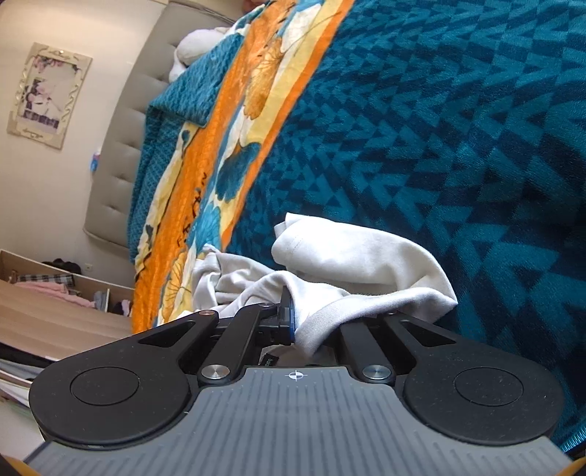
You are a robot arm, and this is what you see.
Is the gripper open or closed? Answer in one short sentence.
The gripper looks nearly closed, with white cloth between its fingers.
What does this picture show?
A robot gripper is at a bed with a blue patterned cover and a colourful striped section, with a crumpled white cloth at its fingers.
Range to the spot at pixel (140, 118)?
Around 1.46m
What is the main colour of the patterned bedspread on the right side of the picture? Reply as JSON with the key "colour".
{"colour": "blue"}
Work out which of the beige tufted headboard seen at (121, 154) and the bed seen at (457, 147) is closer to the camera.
The bed
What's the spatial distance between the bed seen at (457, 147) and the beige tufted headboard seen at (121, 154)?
Around 1.97m
